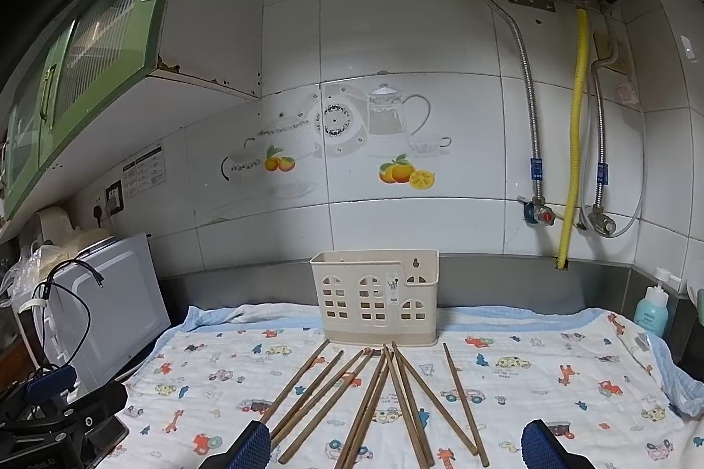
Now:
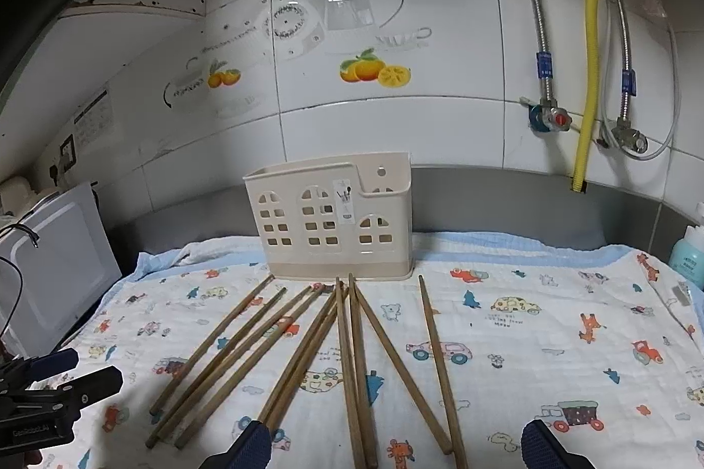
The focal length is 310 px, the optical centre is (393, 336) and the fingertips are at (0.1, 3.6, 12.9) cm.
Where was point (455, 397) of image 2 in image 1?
[476, 422]
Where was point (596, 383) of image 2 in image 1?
[570, 410]
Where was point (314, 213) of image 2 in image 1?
[368, 296]
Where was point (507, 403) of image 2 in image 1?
[509, 424]
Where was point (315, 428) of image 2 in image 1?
[388, 444]
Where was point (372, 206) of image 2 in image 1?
[412, 292]
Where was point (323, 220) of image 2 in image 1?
[375, 301]
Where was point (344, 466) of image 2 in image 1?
[412, 465]
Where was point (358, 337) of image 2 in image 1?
[407, 387]
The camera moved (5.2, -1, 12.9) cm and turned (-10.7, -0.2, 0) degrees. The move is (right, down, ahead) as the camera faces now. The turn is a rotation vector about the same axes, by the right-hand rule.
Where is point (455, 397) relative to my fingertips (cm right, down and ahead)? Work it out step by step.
Same point in image 1: (476, 422)
Lens distortion: too large to triangulate
Estimated depth ≈ 22.7 cm
Right of the camera ≈ 4.7 cm
Down from the camera ≈ 4.6 cm
Offset = (right, down, depth) - fingertips = (4.7, 4.6, 22.7) - (0.1, 3.6, 12.9) = (4.6, 1.0, 9.8) cm
If I closed now, would that point be between the fingertips? no
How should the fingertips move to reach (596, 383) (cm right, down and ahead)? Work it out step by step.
Same point in image 1: (570, 410)
Lens distortion: too large to triangulate
Estimated depth ≈ 22.1 cm
Right of the camera ≈ 17.3 cm
Down from the camera ≈ 4.0 cm
Offset = (right, down, depth) - fingertips = (17.3, 4.0, 22.1) - (0.1, 3.6, 12.9) = (17.2, 0.4, 9.2) cm
If I closed now, would that point be between the fingertips? no
